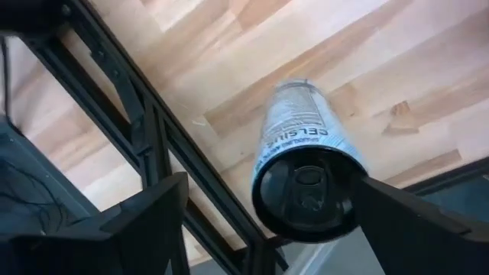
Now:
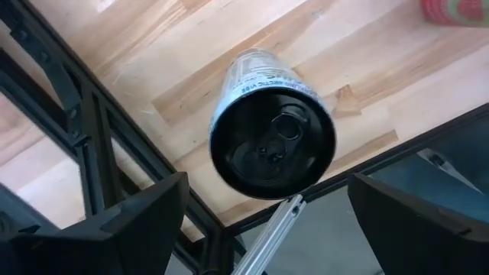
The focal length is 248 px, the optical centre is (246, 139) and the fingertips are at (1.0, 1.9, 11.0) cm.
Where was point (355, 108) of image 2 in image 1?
[412, 126]
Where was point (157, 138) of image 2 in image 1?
[207, 148]
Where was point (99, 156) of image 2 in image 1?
[158, 165]
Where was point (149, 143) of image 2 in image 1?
[199, 153]
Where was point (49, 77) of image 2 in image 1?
[117, 91]
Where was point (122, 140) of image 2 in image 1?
[176, 150]
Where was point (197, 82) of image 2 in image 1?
[248, 97]
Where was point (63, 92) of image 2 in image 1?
[128, 105]
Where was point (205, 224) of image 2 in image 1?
[248, 234]
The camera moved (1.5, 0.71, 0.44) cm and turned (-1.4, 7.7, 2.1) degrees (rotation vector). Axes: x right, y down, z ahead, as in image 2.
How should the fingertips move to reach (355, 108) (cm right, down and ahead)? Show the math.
In image 1: (412, 126)
Lens distortion: small
With the camera's turn undone = (412, 126) rotated by (1.4, -7.7, -2.1) degrees = (367, 116)
Shift in x = 367 - 355 = 12 px
Pixels from centre = 367 - 246 = 121 px
Depth = (focal length · move right - pixels from centre · move ahead) / shift = (248 · 1.5 - 121 · 0.44) / 12 = (372 - 53.24) / 12 = 318.76 / 12 = 26.6 cm
Right of the camera = (x - centre x) · depth / focal length = (355 - 246) · 26.6 / 248 = 11.7 cm
Down from the camera = (y - centre y) · depth / focal length = (108 - 139) · 26.6 / 248 = -3.3 cm
Offset = (right, down, depth) - fingertips = (11.7, -3.3, 26.6) - (1.0, 1.9, 11.0) = (10.7, -5.2, 15.6) cm
Between the fingers? no
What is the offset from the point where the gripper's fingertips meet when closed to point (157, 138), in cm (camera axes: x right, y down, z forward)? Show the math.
In image 1: (207, 148)
Lens distortion: small
With the camera's turn undone = (207, 148) rotated by (1.4, -7.7, -2.1) degrees = (172, 144)
Shift in x = 172 - 157 = 15 px
Pixels from centre = 172 - 246 = -74 px
Depth = (focal length · move right - pixels from centre · move ahead) / shift = (248 · 1.5 - (-74) · 0.44) / 15 = (372 - (-32.56)) / 15 = 404.56 / 15 = 27.0 cm
Right of the camera = (x - centre x) · depth / focal length = (157 - 246) · 27.0 / 248 = -9.7 cm
Down from the camera = (y - centre y) · depth / focal length = (138 - 139) · 27.0 / 248 = -0.1 cm
Offset = (right, down, depth) - fingertips = (-9.7, -0.1, 27.0) - (1.0, 1.9, 11.0) = (-10.7, -2.0, 16.0) cm
Between the fingers? no
